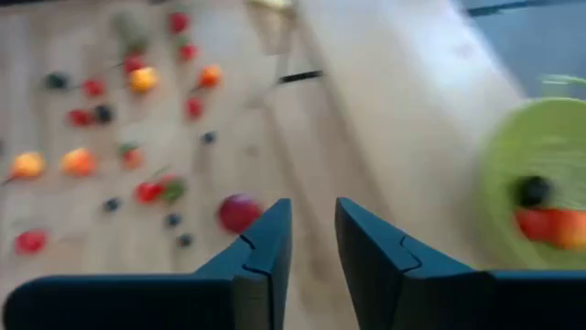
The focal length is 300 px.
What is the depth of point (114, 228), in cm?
35.8
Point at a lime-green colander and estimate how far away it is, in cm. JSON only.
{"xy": [537, 142], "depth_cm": 24.1}
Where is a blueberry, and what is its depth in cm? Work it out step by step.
Position in the image: (534, 187)
Opposite edges: (533, 176), (533, 206)
Span in pixels = 206 - 176 = 30 px
Real span ≈ 2.4 cm
Depth = focal length · real span / span in pixels = 300 · 2.4 / 30 = 24.0 cm
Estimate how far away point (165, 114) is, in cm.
43.0
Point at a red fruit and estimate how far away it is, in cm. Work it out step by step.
Position in the image: (239, 211)
Opposite edges: (223, 224), (252, 198)
Span in pixels = √((252 - 223)² + (224 - 198)²) = 39 px
Real span ≈ 4.4 cm
Depth = focal length · real span / span in pixels = 300 · 4.4 / 39 = 33.8 cm
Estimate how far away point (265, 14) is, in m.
0.53
